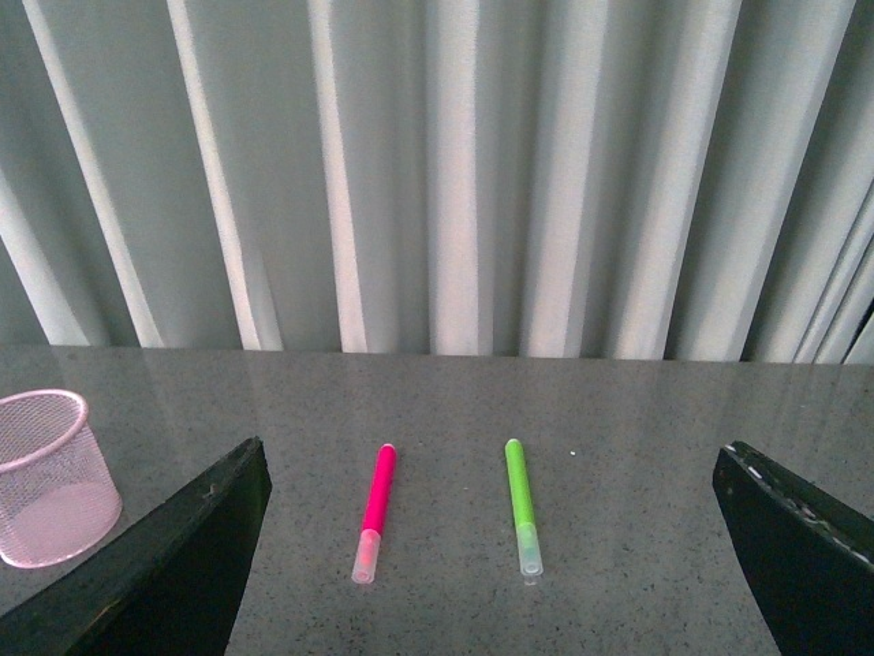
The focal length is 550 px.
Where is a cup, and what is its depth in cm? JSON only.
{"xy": [51, 476], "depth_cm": 36.5}
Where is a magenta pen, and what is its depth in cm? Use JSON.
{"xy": [376, 510], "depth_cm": 42.7}
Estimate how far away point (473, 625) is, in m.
0.35
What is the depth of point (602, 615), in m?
0.36
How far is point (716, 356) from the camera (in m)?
0.65
